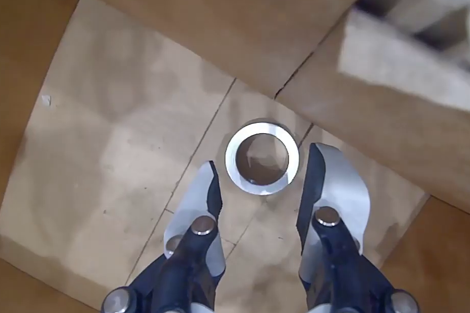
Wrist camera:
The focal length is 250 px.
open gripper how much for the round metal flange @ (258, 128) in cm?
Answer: about 5.0 cm
